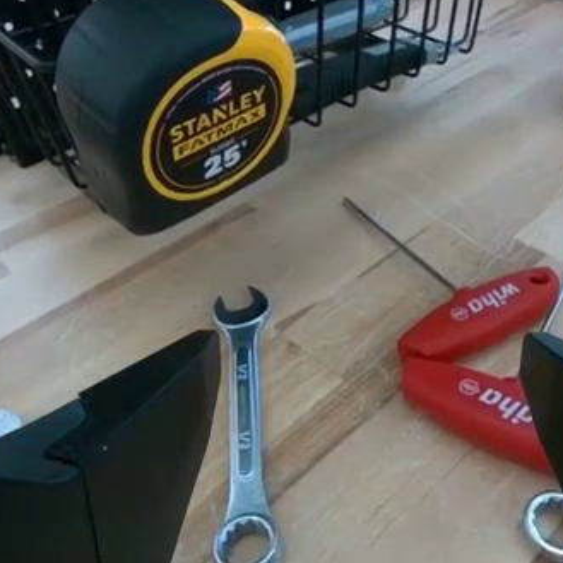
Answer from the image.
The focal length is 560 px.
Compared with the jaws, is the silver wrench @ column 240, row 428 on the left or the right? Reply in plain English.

The silver wrench @ column 240, row 428 is positioned to the gripper's left.

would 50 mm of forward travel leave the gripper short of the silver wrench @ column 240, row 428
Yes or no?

yes

